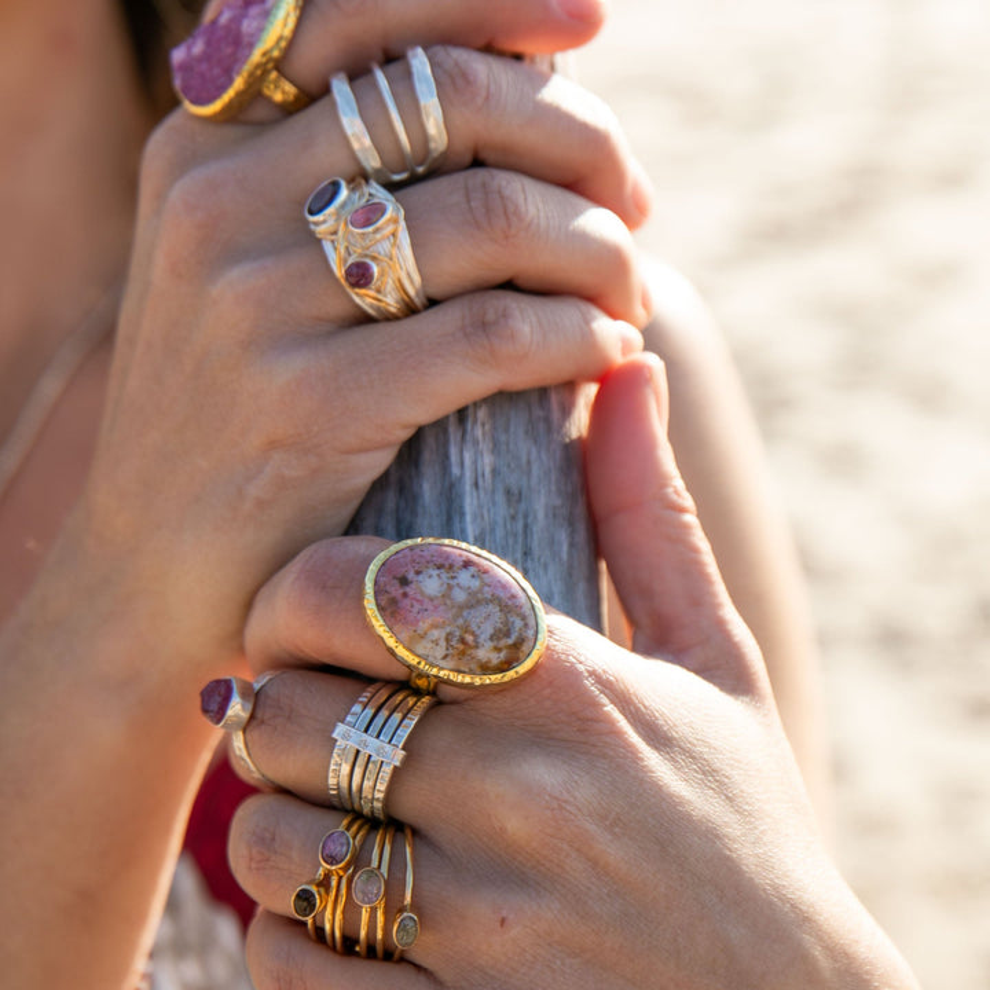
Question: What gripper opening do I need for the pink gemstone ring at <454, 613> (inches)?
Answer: About 0.9 in

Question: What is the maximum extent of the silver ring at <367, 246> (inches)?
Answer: About 1.0 in

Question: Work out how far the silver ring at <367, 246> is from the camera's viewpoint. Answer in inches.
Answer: About 12.1 in

